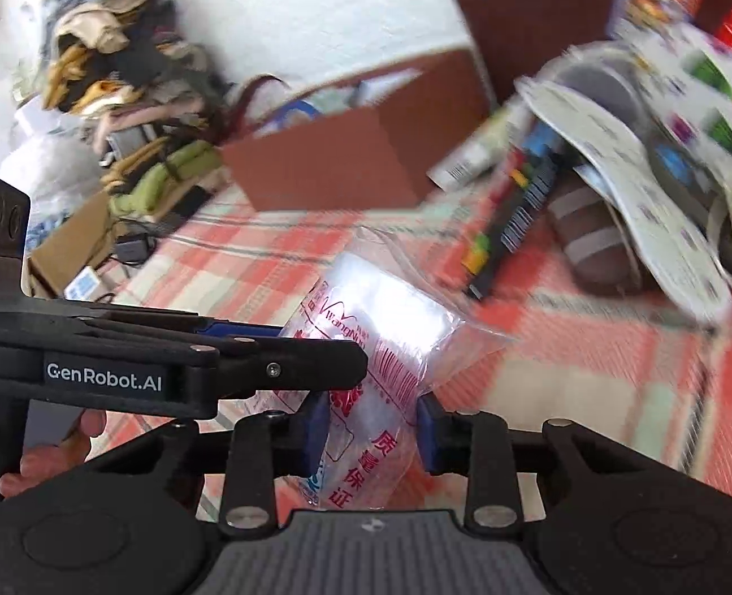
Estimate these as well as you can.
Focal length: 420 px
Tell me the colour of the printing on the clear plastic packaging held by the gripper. The printing on the packaging is mostly red.
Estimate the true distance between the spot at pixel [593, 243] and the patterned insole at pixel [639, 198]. 3.8 centimetres
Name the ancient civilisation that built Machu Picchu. The Inca
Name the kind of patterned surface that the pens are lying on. A checked cloth
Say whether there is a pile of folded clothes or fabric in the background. Yes, there is a pile of clothes or fabric in the background.
